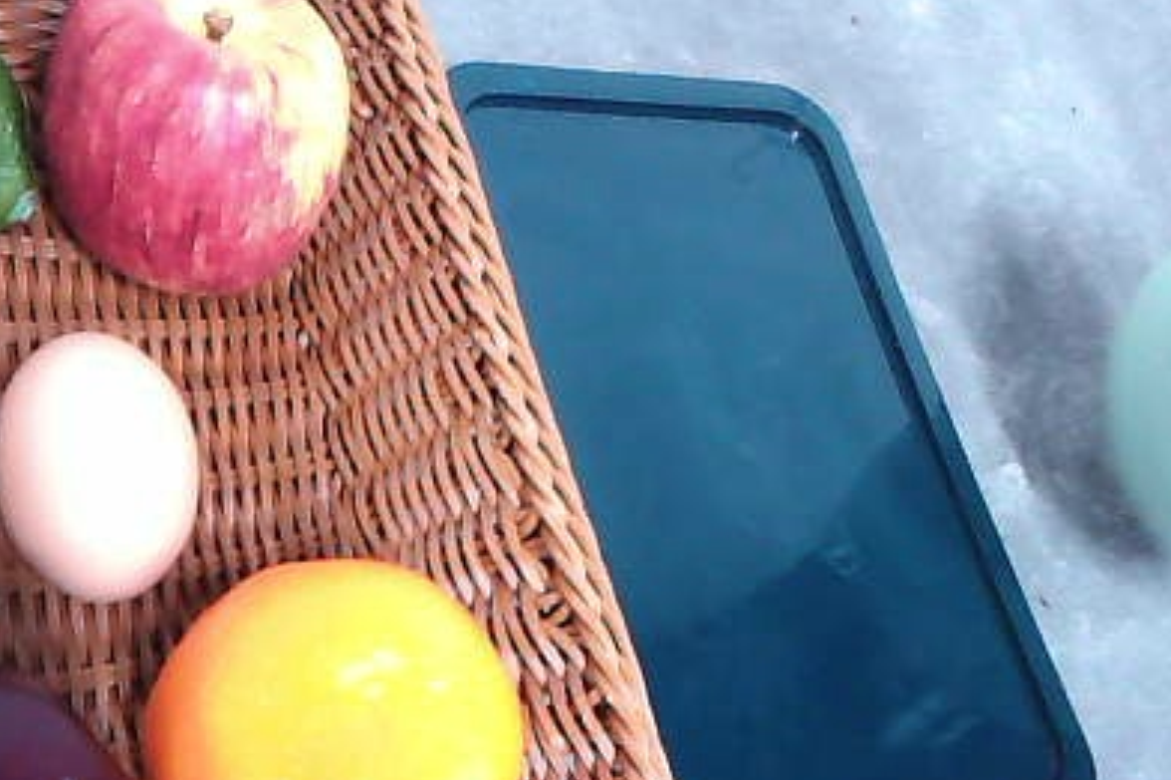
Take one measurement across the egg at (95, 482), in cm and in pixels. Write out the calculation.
True size ≈ 5.9 cm
Edge pixels: (95, 333), (95, 599)
Size in the image = 599 - 333 = 266 px
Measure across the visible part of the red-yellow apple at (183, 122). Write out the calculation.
True size ≈ 6.6 cm
Edge pixels: (50, 86), (338, 164)
Size in the image = √((338 - 50)² + (164 - 86)²) = 298 px
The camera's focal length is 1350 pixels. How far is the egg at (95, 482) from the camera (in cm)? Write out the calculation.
Depth = focal length × true size / size in the image = 1350 × 5.9 / 266 = 29.9 cm
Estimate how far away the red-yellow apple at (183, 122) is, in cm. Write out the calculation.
Depth = focal length × true size / size in the image = 1350 × 6.6 / 298 = 29.9 cm
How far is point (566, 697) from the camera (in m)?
0.301
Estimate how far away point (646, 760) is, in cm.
28.7
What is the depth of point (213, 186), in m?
0.304
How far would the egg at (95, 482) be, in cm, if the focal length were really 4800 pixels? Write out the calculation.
Depth = focal length × true size / size in the image = 4800 × 5.9 / 266 = 106.5 cm
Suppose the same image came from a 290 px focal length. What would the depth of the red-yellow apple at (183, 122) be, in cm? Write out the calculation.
Depth = focal length × true size / size in the image = 290 × 6.6 / 298 = 6.4 cm
